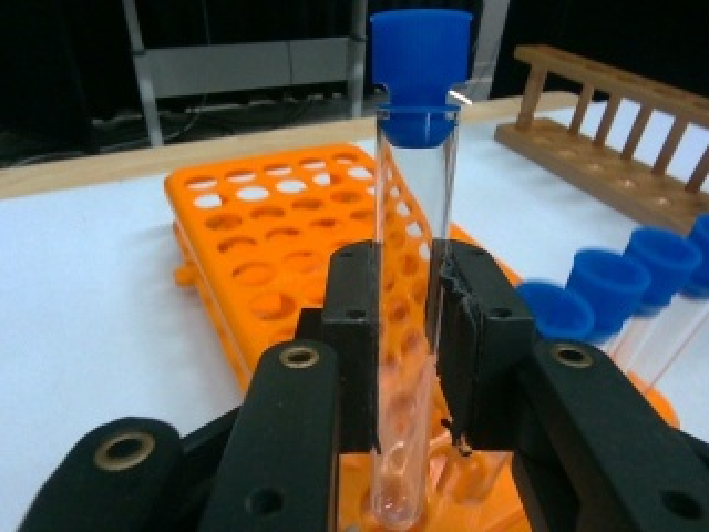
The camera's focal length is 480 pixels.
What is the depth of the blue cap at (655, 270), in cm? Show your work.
Physical size ~ 1.5 cm
Edge pixels: (626, 249), (679, 289)
Apparent size = sqrt((679 - 626)**2 + (289 - 249)**2) = 66 px
Distance = focal length * physical size / apparent size = 480 * 1.5 / 66 = 10.9 cm
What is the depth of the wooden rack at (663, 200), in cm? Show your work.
Physical size ~ 9.4 cm
Edge pixels: (635, 220), (679, 89)
Apparent size = sqrt((679 - 635)**2 + (220 - 89)**2) = 138 px
Distance = focal length * physical size / apparent size = 480 * 9.4 / 138 = 32.7 cm
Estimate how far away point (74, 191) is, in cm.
34.4
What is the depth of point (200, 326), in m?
0.245
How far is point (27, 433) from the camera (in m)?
0.192
